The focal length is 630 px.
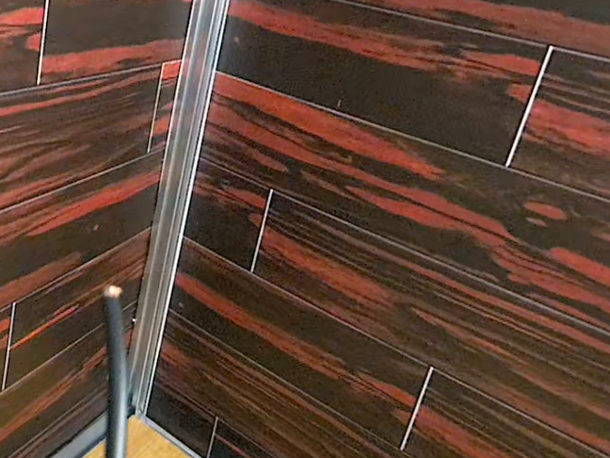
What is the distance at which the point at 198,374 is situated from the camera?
0.929 meters

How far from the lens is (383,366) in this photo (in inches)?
31.99

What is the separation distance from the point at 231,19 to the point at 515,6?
0.295m

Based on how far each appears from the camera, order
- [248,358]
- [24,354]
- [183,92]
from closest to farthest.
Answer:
[24,354] < [183,92] < [248,358]

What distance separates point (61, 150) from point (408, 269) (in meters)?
0.396

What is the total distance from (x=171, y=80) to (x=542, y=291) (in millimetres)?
439

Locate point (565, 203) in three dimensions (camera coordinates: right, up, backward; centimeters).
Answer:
(22.6, 2.8, -69.6)

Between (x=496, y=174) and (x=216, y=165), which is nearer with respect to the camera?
(x=496, y=174)

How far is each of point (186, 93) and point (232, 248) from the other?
19.9 cm

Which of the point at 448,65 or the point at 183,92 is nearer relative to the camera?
the point at 448,65

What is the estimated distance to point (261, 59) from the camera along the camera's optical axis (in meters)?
0.767

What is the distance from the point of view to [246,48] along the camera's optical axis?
0.772 m

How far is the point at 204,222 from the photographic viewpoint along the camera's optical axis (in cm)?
85.9

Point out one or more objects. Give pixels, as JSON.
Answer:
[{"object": "black cable", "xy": [116, 368]}]

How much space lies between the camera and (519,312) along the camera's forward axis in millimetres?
740

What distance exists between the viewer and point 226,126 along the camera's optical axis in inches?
31.84

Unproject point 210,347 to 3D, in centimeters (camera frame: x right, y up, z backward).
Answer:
(-13.6, -15.4, -90.9)

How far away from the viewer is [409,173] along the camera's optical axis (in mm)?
741
